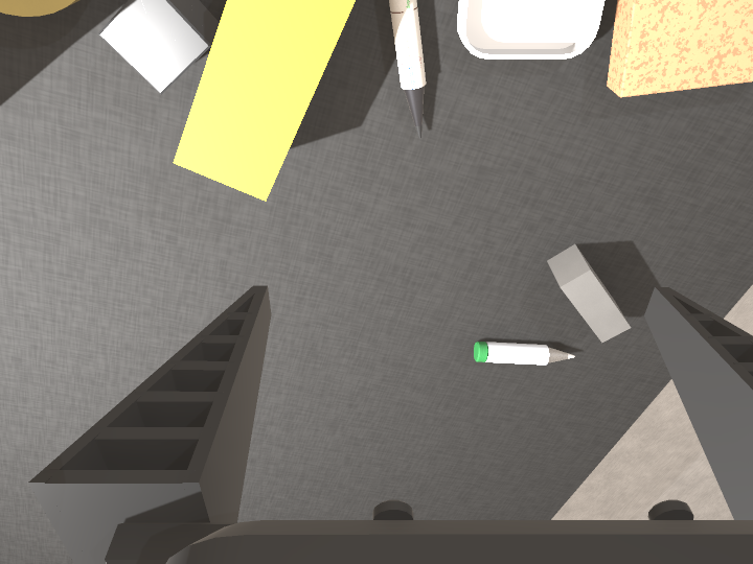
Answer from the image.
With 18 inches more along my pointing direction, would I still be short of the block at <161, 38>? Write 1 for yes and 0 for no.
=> 0
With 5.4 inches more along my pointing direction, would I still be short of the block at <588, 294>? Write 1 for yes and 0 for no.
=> 1
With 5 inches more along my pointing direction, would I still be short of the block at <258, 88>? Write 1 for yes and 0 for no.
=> 1
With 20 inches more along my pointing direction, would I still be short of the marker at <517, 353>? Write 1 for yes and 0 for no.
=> 0
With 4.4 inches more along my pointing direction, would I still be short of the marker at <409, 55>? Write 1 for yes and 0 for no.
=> 1
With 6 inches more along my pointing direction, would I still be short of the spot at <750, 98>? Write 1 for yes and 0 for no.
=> 1
